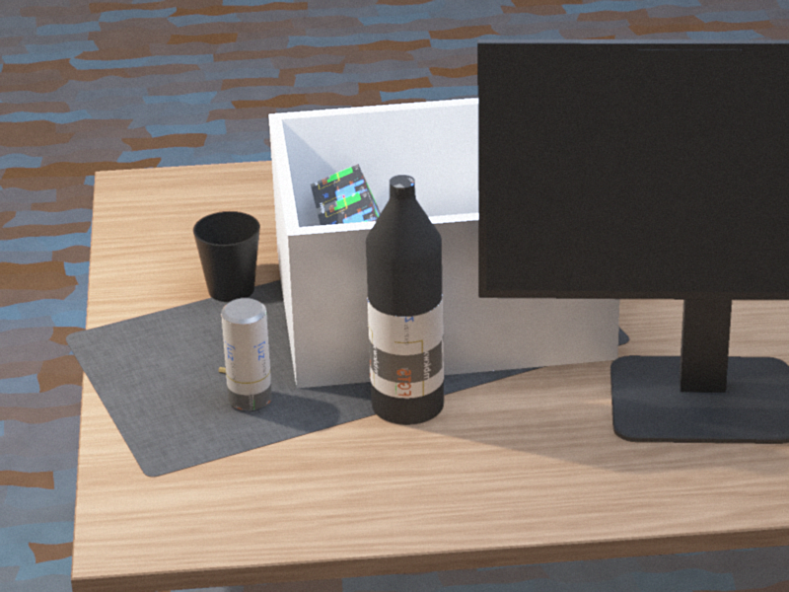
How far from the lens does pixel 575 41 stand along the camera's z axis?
2.431 metres

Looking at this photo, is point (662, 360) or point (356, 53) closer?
point (662, 360)

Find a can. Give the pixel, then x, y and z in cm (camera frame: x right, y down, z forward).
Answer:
(247, 354), at (-17.5, 7.0, 264.1)

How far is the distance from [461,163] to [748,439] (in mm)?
564

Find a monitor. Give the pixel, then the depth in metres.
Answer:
(646, 209), 2.540 metres

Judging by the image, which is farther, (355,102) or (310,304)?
(355,102)

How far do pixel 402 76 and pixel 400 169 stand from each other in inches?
89.16

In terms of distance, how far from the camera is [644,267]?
2583 millimetres

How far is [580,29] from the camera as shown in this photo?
5333 mm

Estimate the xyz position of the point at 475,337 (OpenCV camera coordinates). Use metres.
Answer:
(0.099, 0.051, 2.721)

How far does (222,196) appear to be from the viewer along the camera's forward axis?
123.08 inches

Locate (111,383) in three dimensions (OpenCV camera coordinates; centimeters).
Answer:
(-34.9, 10.8, 274.9)

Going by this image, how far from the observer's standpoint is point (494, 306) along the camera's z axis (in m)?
2.699

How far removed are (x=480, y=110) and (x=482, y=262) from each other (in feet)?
0.661

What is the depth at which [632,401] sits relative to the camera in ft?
8.778

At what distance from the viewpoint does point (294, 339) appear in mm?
2691

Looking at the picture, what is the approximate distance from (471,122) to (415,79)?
2.267 metres

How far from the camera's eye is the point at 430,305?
2.581 meters
